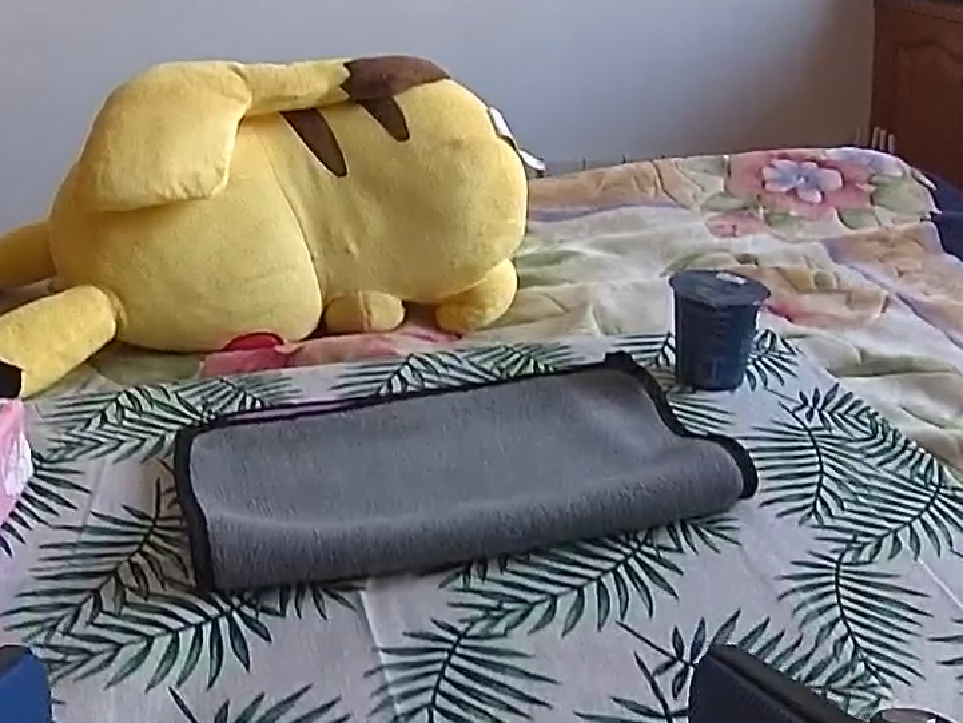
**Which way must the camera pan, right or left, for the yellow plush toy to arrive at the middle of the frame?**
Left.

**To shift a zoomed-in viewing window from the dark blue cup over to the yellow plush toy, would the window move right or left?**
Left.

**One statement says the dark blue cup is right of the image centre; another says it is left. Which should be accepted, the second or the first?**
The first.

